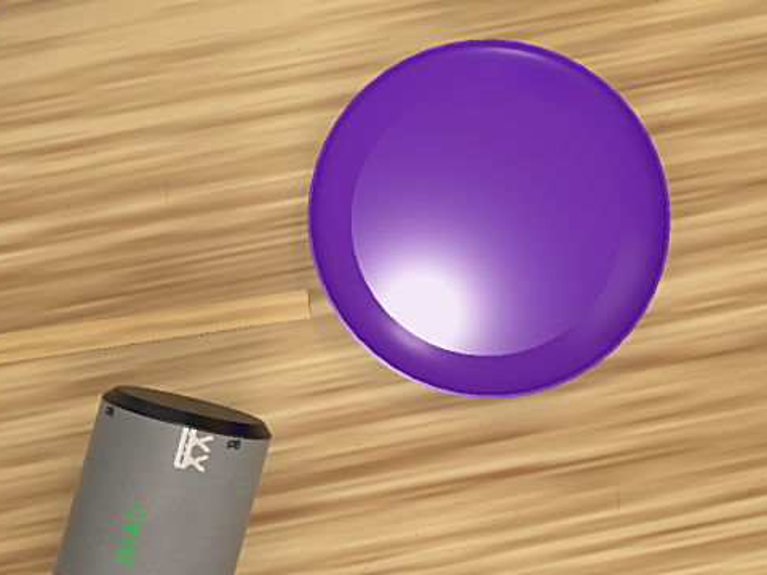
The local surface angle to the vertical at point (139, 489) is 84 degrees.
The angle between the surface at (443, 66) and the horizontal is 30 degrees.
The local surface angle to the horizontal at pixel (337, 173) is 27 degrees.
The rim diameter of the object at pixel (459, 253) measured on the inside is 6 inches.
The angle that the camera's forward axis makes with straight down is 4 degrees.
